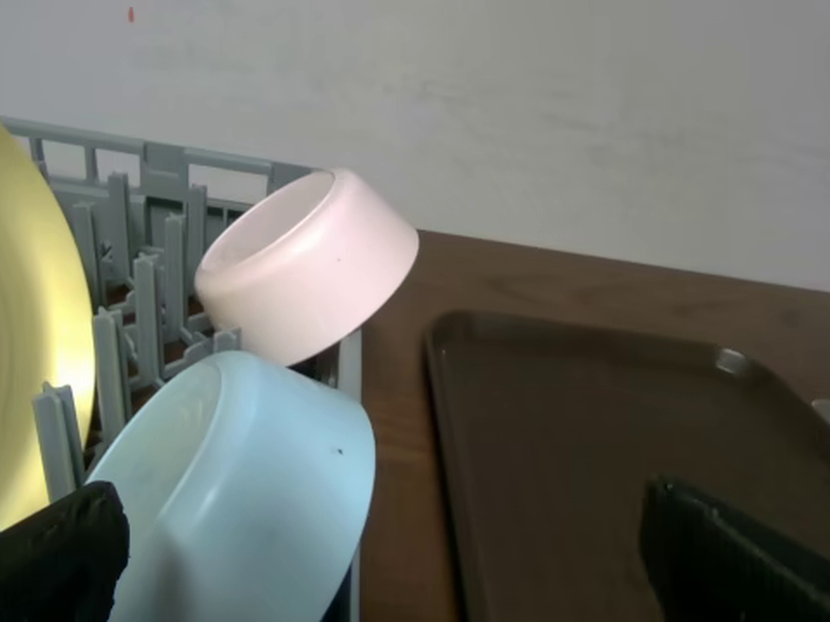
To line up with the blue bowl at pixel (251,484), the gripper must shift left.
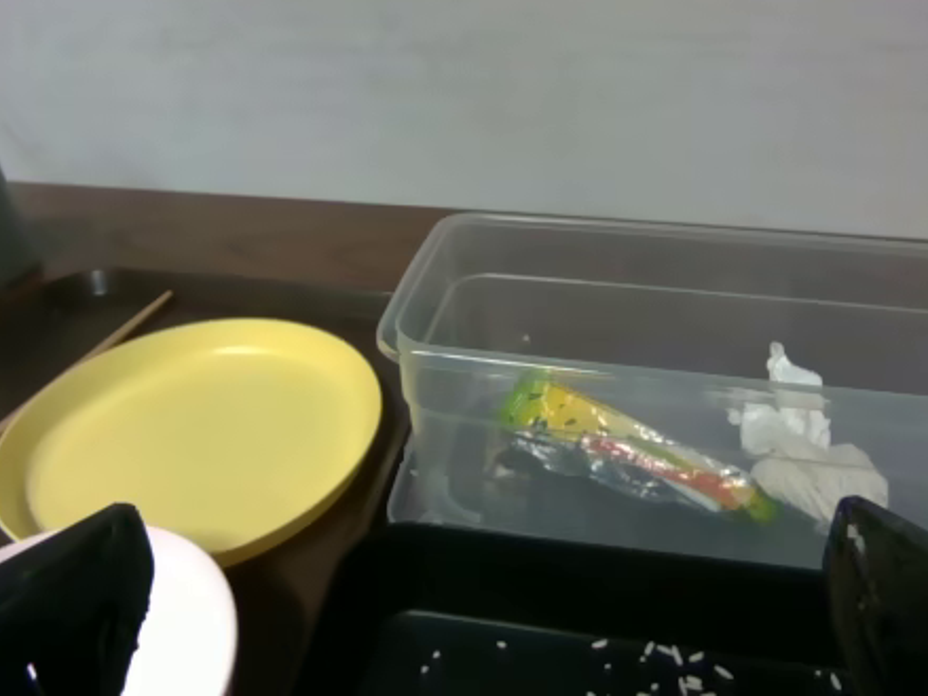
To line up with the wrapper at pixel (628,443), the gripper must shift right.
